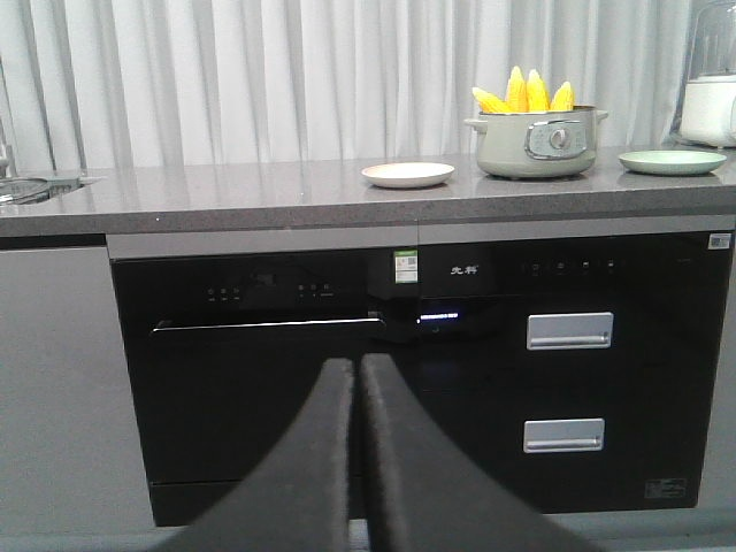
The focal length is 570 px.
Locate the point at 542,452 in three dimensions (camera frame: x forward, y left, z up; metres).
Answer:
(1.208, -0.395, -0.430)

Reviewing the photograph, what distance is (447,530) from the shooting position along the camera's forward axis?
0.06 m

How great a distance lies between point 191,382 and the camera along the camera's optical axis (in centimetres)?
111.8

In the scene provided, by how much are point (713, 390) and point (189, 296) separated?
1.06 meters

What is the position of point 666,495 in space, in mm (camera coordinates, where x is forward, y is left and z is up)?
(1237, -673, -532)

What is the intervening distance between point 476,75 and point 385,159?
342 mm

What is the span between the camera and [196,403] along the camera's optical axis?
1132mm

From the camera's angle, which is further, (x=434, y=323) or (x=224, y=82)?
(x=224, y=82)

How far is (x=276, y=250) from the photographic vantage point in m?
1.04

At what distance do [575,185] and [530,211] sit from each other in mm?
129

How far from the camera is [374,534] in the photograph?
0.09 metres

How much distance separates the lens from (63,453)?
117.8 cm

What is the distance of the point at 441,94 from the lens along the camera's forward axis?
1600 mm

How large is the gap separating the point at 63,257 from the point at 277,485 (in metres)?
1.11

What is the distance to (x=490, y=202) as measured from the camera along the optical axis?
1045 millimetres

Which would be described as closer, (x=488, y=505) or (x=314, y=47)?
(x=488, y=505)
